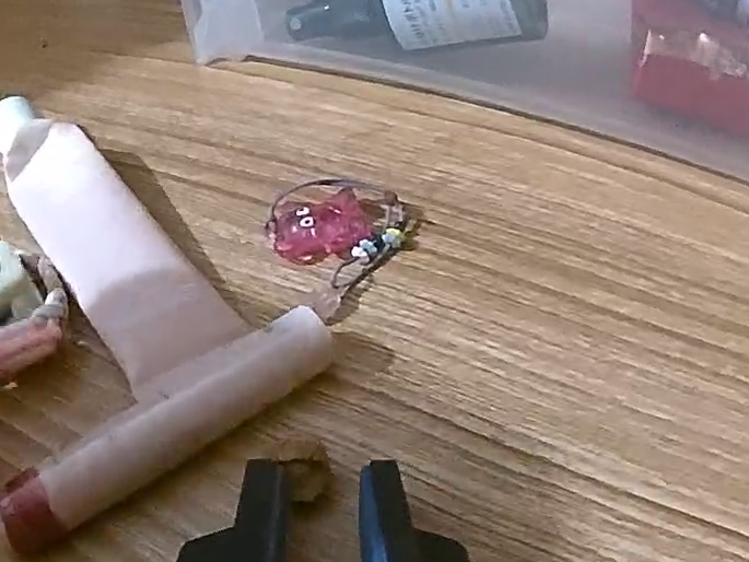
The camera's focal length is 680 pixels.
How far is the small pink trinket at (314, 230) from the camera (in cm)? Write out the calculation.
Actual span ≈ 2.6 cm
Edges: (272, 244), (365, 215)
Apparent span = √((365 - 272)² + (244 - 215)²) = 97 px
Distance from the camera = focal length × actual span / apparent span = 680 × 2.6 / 97 = 18.2 cm
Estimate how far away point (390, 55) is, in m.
0.220
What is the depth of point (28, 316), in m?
0.160
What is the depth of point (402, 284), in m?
0.168
